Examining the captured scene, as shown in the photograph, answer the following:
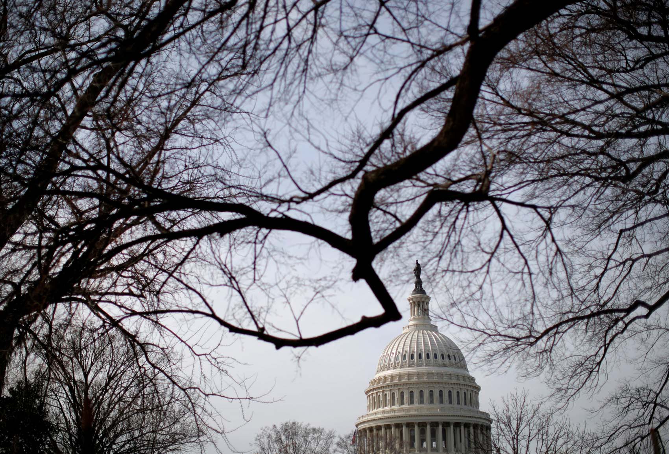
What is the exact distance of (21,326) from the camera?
575 centimetres

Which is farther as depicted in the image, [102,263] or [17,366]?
[17,366]

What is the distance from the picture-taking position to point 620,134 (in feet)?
22.5

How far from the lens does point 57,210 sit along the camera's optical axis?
612 centimetres

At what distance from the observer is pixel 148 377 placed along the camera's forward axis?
21.1ft

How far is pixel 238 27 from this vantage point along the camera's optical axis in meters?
4.86

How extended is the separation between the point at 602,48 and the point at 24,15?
6078mm

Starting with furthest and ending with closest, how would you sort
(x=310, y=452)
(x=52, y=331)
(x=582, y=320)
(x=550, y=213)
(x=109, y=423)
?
(x=310, y=452)
(x=109, y=423)
(x=582, y=320)
(x=52, y=331)
(x=550, y=213)

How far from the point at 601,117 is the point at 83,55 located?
539cm

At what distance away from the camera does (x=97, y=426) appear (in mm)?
14953

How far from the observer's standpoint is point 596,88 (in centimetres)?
755

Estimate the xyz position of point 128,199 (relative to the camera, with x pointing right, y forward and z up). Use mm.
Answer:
(-1351, 4508, 182)

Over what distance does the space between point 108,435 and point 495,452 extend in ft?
77.0

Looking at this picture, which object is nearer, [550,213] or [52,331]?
[550,213]

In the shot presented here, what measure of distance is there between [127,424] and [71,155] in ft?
39.6

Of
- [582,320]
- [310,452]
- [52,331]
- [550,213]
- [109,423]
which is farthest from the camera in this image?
[310,452]

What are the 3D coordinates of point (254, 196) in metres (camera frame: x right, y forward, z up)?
(-0.60, 5.18, 0.23)

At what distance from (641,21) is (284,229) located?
5594mm

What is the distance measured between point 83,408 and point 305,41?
9.84 m

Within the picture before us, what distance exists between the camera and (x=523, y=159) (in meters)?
6.89

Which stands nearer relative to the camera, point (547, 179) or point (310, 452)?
point (547, 179)

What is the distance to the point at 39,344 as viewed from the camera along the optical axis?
6945mm

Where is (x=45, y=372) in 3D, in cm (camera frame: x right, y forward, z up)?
(-271, 644, -136)
